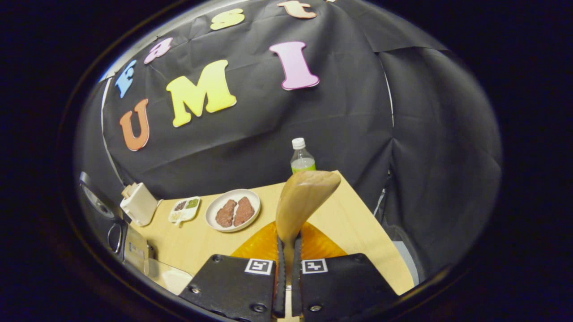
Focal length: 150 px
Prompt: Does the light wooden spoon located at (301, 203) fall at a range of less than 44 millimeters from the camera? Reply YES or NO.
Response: NO.

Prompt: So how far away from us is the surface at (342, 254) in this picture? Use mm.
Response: Roughly 74 millimeters.

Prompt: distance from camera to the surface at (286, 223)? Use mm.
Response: Roughly 97 millimeters.

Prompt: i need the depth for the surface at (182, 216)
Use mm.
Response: Roughly 420 millimeters.

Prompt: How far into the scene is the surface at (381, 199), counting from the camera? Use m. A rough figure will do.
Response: Roughly 0.81 meters.

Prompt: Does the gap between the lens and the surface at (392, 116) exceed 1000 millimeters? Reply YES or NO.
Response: NO.

